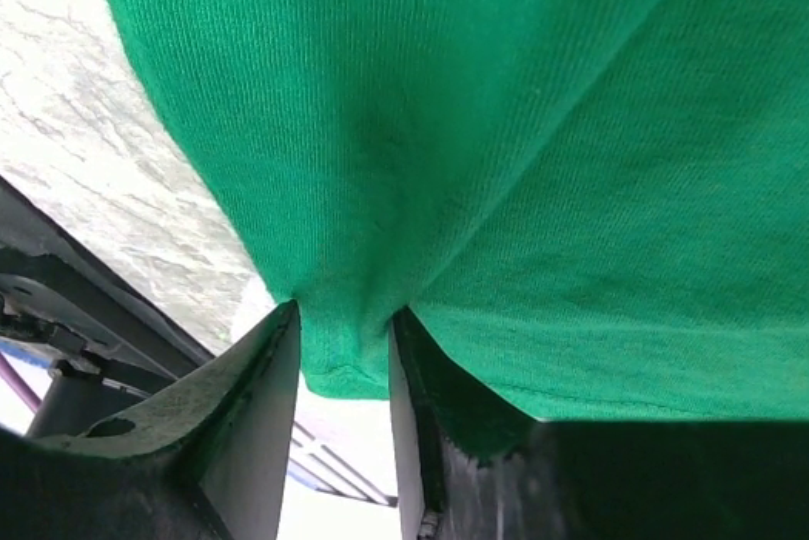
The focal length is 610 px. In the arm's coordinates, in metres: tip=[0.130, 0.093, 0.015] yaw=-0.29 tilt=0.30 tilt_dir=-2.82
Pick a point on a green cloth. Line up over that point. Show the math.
Green cloth: at (530, 108)
Spot straight below the gripper: (344, 307)
Offset right in the image ~ 0.029 m
Offset up in the image ~ 0.075 m
Image right, in the arm's axes = (cos(yaw), sin(yaw)) = (cos(-0.29), sin(-0.29)) = (0.958, -0.286)
Image up, in the arm's axes = (-sin(yaw), cos(yaw)) = (0.286, 0.958)
Move = offset right * image right + offset up * image up = 0.029 * (0.958, -0.286) + 0.075 * (0.286, 0.958) = (0.049, 0.064) m
New position = tip + move = (0.130, 0.093) + (0.049, 0.064) = (0.179, 0.157) m
Distance to move = sqrt(0.049**2 + 0.064**2) = 0.081 m
Already lined up (within 0.02 m)? 0.081 >= 0.02, so no
